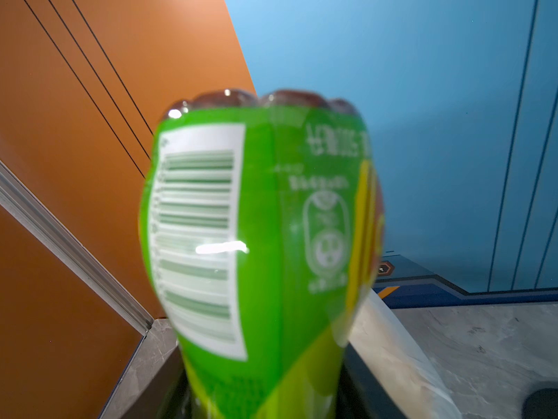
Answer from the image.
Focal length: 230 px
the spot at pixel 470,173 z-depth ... 373 millimetres
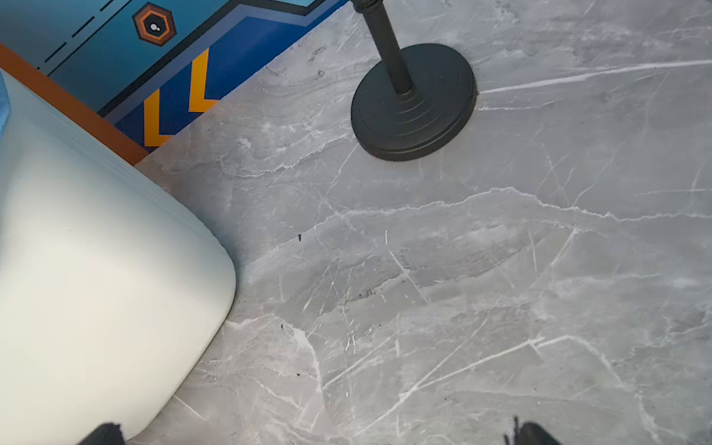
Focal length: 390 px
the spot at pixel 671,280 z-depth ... 248 millimetres
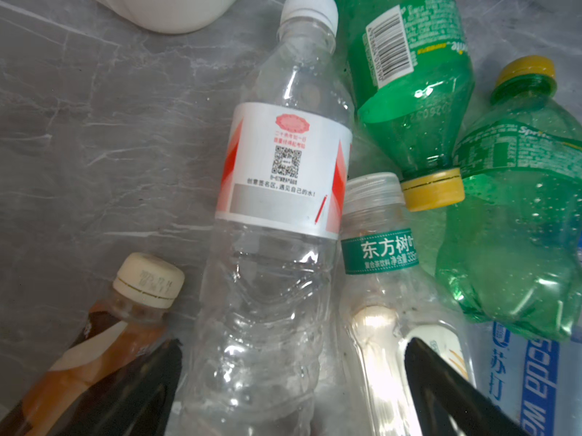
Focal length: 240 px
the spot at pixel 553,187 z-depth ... 118 millimetres
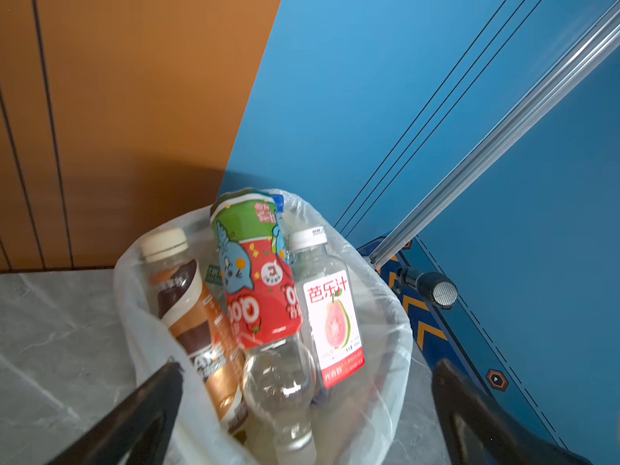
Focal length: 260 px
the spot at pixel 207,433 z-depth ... 161 millimetres
